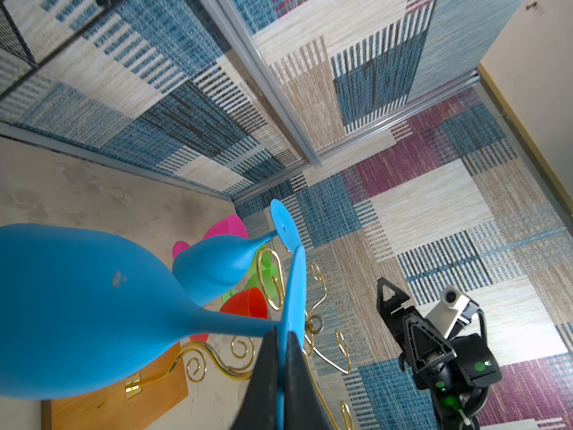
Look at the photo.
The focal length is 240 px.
<question>The spot at pixel (275, 91) — depth?</question>
<answer>0.47 meters.</answer>
<question>Can you estimate how far the spot at pixel (16, 70) is from the spot at pixel (275, 91)?</question>
<answer>0.39 meters.</answer>
<question>How far does the spot at pixel (295, 61) lie from the point of view of this shot?</question>
<answer>0.49 meters.</answer>
